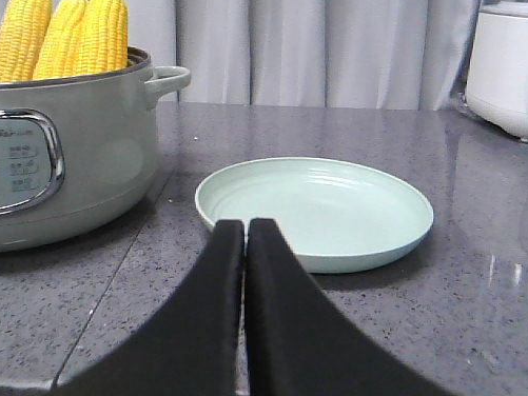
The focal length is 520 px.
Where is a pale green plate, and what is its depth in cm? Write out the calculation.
Position in the image: (347, 217)
Edge pixels: (197, 208), (431, 222)
Span in the image = √((431 − 197)² + (222 − 208)²) = 234 px
Actual span ≈ 18.6 cm
Distance = focal length × actual span ÷ span in the image = 520 × 18.6 ÷ 234 = 41.3 cm
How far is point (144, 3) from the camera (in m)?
0.848
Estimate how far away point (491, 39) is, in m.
0.724
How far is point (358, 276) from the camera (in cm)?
37.7
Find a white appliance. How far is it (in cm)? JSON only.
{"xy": [525, 84], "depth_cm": 66.7}
